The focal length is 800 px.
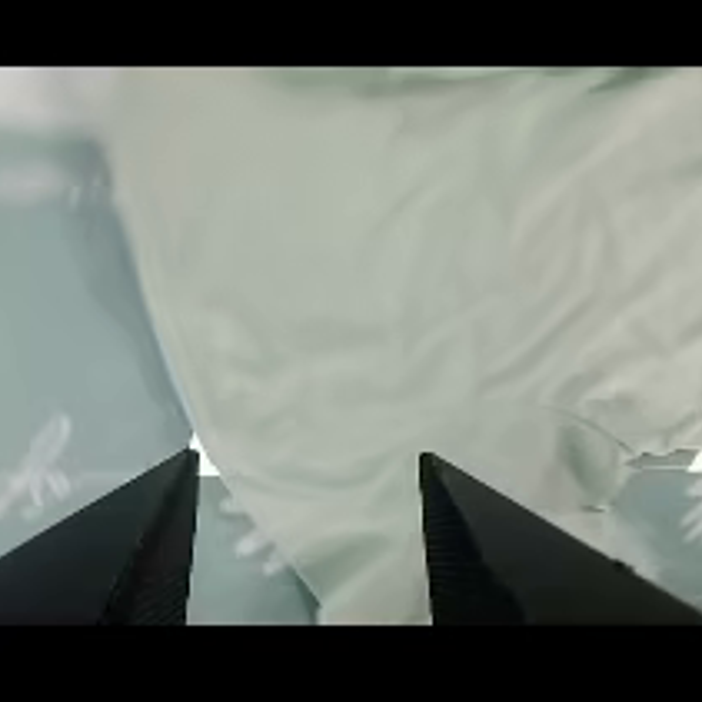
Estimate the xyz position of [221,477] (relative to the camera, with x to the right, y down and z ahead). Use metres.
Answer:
(-0.052, 0.051, 0.320)

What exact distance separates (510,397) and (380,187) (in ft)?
0.44

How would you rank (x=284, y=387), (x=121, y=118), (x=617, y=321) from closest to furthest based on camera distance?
(x=121, y=118) < (x=284, y=387) < (x=617, y=321)

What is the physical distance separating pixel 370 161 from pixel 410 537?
19.3 centimetres

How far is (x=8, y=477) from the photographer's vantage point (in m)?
0.27

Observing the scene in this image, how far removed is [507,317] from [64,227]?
0.19 meters

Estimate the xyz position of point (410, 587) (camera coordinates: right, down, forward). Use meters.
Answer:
(0.031, 0.122, 0.411)

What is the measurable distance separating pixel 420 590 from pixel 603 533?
13.1cm

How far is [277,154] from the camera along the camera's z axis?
0.27 metres

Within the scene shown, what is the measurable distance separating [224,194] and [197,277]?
3.0cm

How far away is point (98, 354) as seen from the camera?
26.9cm

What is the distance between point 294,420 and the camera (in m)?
0.32

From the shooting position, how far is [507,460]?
1.311 ft

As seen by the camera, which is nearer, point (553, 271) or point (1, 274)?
point (1, 274)

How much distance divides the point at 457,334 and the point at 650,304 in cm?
11.4

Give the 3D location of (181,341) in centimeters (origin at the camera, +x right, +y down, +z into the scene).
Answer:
(-6.0, -0.4, 28.1)

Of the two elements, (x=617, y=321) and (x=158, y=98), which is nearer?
(x=158, y=98)

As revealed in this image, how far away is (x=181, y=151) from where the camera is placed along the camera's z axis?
0.25 meters

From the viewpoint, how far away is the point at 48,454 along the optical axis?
0.28m

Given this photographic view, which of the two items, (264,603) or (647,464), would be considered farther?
(647,464)

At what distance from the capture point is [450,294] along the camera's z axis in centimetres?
33.1

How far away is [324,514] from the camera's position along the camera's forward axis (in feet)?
1.17

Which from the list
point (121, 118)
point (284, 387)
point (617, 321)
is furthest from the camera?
point (617, 321)
